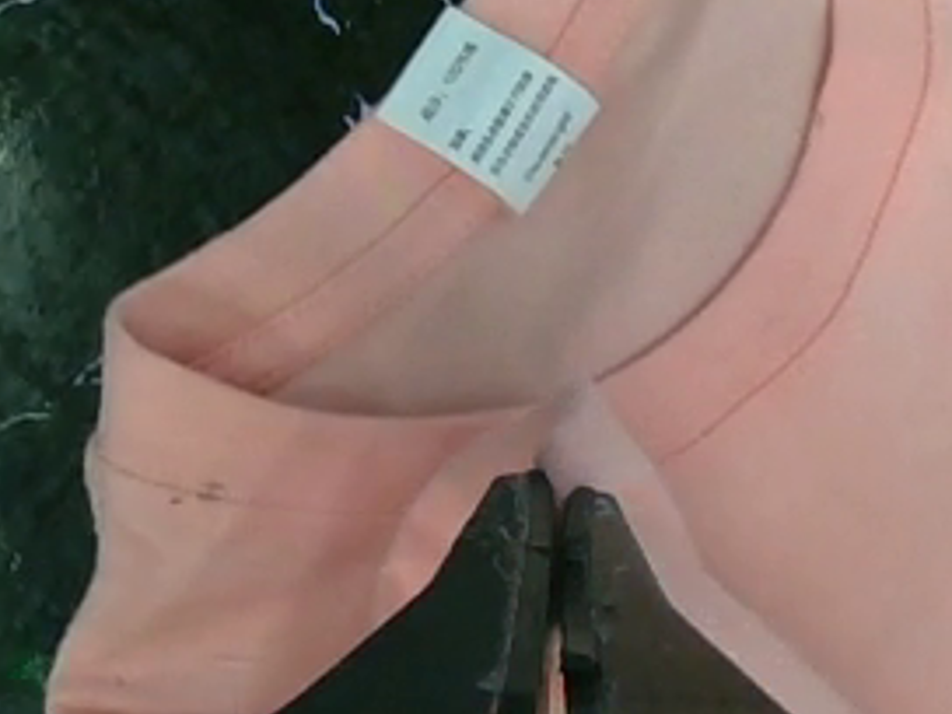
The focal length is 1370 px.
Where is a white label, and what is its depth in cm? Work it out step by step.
Position in the image: (491, 106)
Edges: (413, 55), (561, 155)
Size in the image = √((561 − 413)² + (155 − 55)²) = 179 px
Physical size ≈ 3.1 cm
Depth = focal length × physical size ÷ size in the image = 1370 × 3.1 ÷ 179 = 23.7 cm
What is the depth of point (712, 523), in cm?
26.8
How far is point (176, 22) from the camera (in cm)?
23.4
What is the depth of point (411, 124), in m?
0.239
